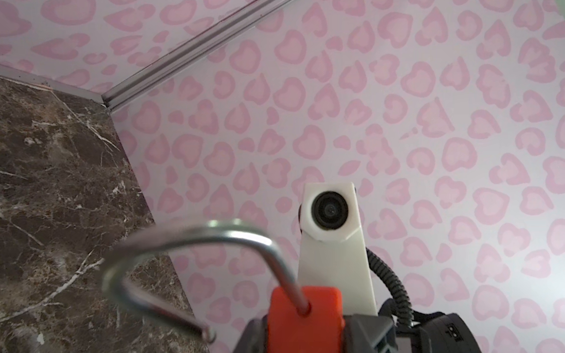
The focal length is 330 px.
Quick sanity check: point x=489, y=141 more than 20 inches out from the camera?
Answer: yes
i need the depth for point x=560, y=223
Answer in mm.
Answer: 639 millimetres
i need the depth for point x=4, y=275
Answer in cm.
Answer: 38.9 centimetres
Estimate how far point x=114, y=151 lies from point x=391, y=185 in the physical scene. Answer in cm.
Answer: 56.9 centimetres
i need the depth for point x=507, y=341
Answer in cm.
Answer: 66.0 centimetres
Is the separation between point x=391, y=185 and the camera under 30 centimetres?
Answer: no
